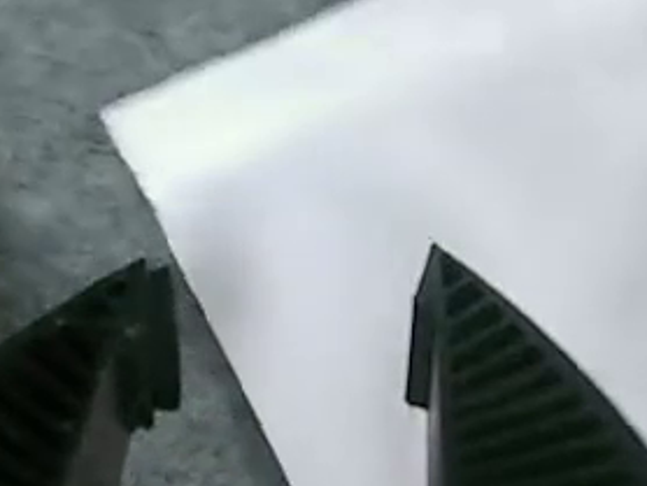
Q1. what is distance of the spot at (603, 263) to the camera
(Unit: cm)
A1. 16.6 cm, roughly.

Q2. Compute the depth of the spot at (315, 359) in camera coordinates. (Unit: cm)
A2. I'd estimate 17.4 cm.

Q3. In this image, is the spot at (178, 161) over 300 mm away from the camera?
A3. No

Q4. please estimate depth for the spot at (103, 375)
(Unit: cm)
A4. It's 11.5 cm away.

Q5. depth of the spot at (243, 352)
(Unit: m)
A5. Looks like 0.173 m.

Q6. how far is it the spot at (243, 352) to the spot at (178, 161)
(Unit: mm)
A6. Roughly 36 mm in a straight line.

